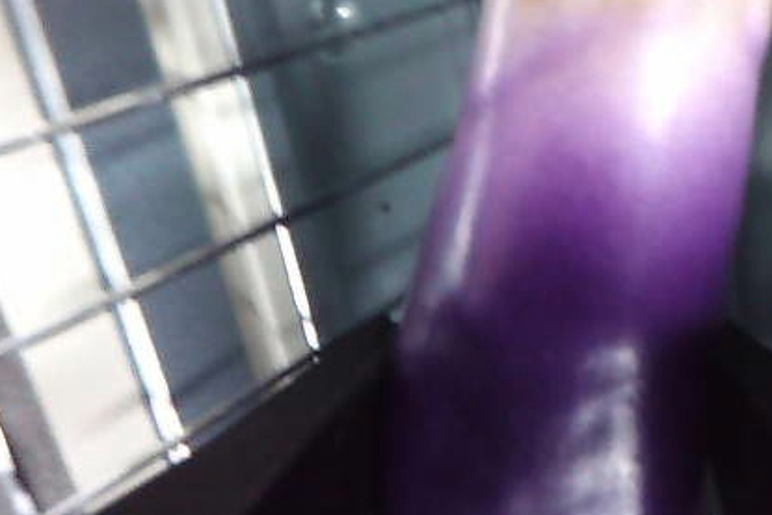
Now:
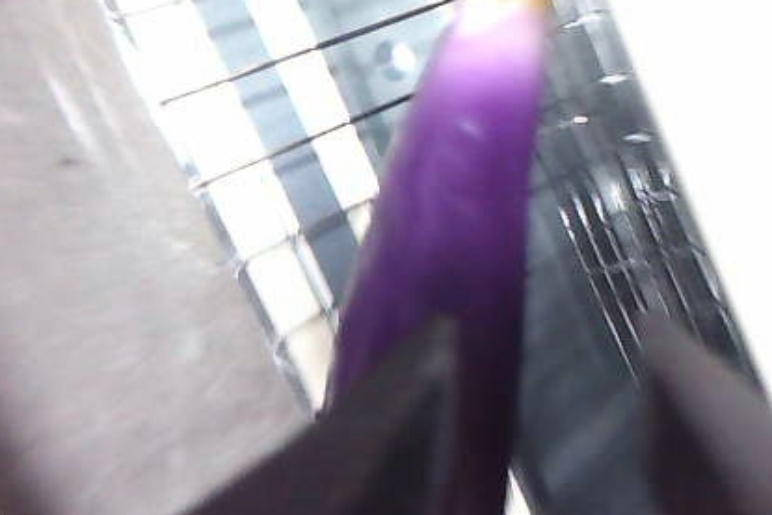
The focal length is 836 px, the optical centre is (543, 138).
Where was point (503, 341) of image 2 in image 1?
moved
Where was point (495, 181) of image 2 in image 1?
moved
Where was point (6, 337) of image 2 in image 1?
out of view
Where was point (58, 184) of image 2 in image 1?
out of view
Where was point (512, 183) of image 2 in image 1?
moved
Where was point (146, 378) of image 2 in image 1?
out of view
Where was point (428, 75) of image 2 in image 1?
moved
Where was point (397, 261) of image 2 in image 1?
moved
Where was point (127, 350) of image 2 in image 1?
out of view
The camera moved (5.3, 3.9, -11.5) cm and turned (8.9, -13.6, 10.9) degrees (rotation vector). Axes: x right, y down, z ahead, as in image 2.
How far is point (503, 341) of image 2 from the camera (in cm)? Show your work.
Match in image 1: it moved, so can't triangulate
Depth ≈ 11.8 cm
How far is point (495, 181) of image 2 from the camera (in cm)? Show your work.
Match in image 1: it moved, so can't triangulate
Depth ≈ 12.3 cm
